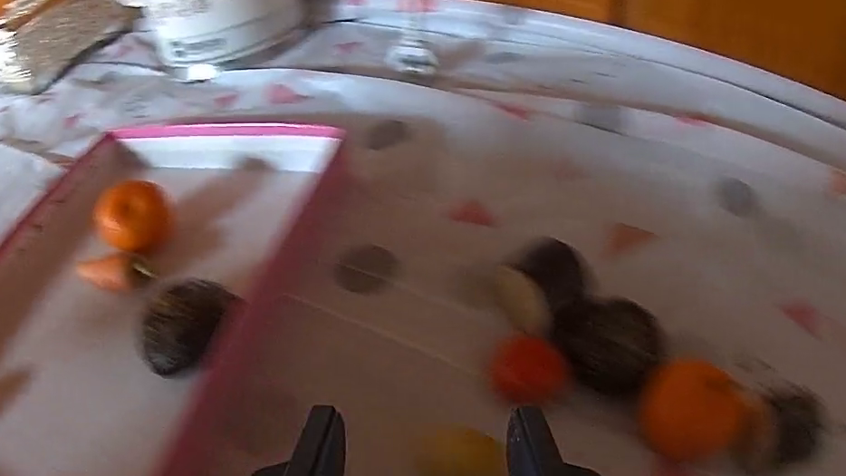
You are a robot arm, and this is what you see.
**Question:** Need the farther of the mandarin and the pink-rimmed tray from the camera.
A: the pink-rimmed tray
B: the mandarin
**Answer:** A

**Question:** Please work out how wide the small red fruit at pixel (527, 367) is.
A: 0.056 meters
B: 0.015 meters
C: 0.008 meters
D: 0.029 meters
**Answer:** D

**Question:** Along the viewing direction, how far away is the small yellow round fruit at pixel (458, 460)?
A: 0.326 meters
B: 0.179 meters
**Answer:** B

